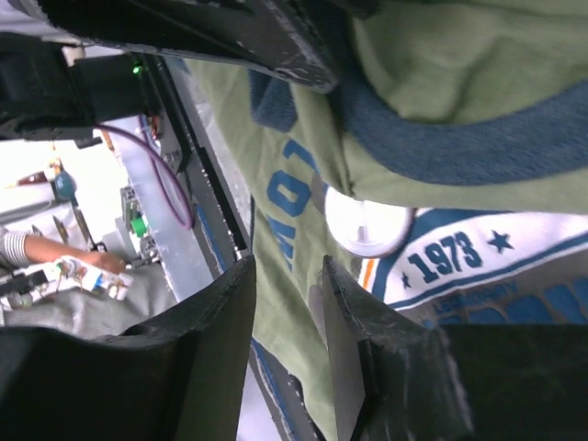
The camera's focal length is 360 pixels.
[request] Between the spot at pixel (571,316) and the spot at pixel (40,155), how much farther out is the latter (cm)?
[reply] The gap is 202.0 centimetres.
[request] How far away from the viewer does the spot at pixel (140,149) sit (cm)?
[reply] Around 56.9 centimetres.
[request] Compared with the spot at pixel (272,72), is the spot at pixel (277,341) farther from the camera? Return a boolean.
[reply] true
